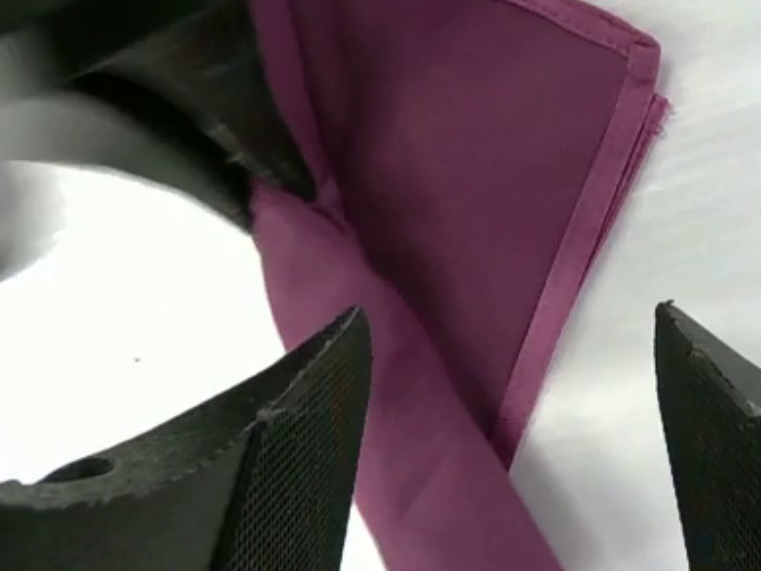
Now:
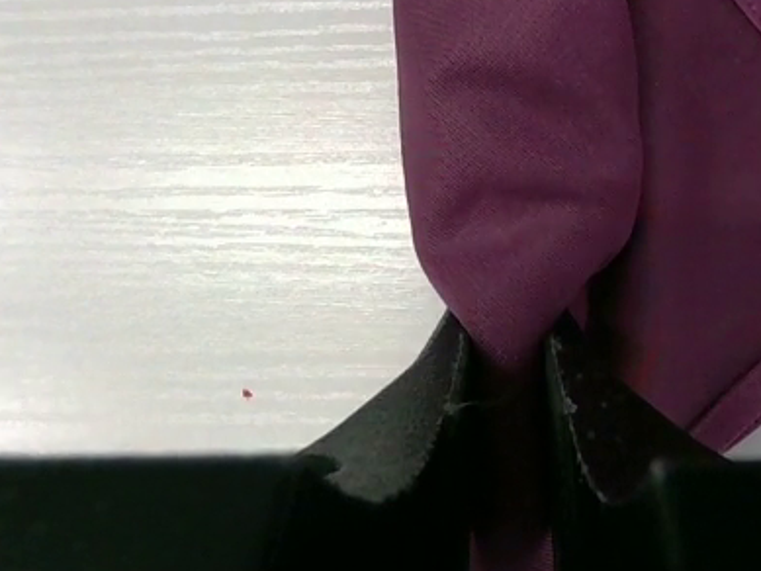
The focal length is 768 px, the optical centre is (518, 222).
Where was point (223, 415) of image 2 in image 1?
[127, 379]
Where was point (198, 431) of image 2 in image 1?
[115, 396]
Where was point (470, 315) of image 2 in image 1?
moved
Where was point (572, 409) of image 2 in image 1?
on the gripper
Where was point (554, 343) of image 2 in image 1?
on the gripper
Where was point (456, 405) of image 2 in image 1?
on the gripper
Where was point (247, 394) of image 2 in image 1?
[137, 359]
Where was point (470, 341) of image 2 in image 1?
on the gripper
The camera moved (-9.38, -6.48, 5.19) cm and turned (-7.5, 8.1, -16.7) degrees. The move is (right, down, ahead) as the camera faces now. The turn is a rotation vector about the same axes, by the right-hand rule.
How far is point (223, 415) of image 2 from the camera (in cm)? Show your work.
Match in image 1: (127, 379)
Lens distortion: small
Corrected for the turn = (127, 379) rotated by (7.5, -8.1, 16.7) degrees = (-33, 143)
Shift in y = 143 − 415 = -272 px
Pixels from centre = 143 − 222 = -79 px
Depth = (focal length × move down − pixels from centre × move ahead) ÷ shift = (768 × (-6.48) − (-79) × 5.19) ÷ (-272) = (-4976.64 − (-410.01)) ÷ (-272) = -4566.63 ÷ (-272) = 16.8 cm
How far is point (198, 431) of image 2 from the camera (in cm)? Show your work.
Match in image 1: (115, 396)
Lens distortion: small
Corrected for the turn = (115, 396) rotated by (7.5, -8.1, 16.7) degrees = (-51, 157)
Shift in y = 157 − 431 = -274 px
Pixels from centre = 157 − 222 = -65 px
Depth = (focal length × move down − pixels from centre × move ahead) ÷ shift = (768 × (-6.48) − (-65) × 5.19) ÷ (-274) = (-4976.64 − (-337.35)) ÷ (-274) = -4639.29 ÷ (-274) = 16.9 cm
